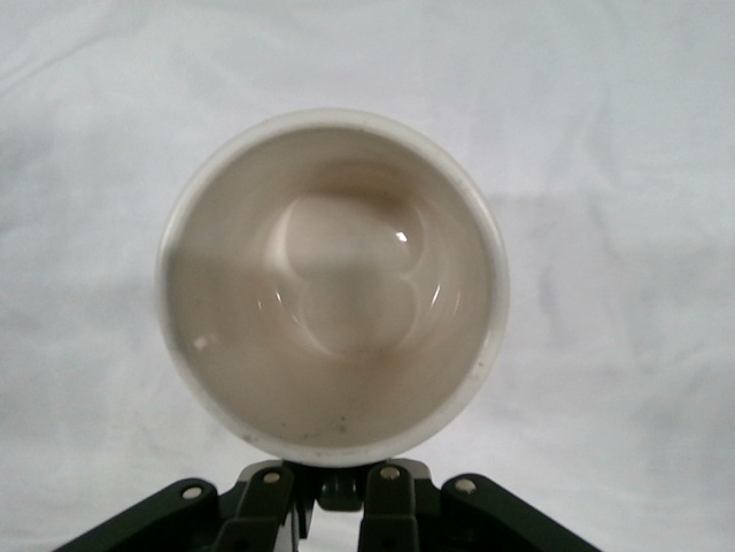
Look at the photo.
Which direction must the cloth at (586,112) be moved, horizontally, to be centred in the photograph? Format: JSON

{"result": "left"}

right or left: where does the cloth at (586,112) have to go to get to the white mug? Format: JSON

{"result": "left"}

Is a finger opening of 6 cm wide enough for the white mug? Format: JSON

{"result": false}

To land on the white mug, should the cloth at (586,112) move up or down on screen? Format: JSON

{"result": "down"}

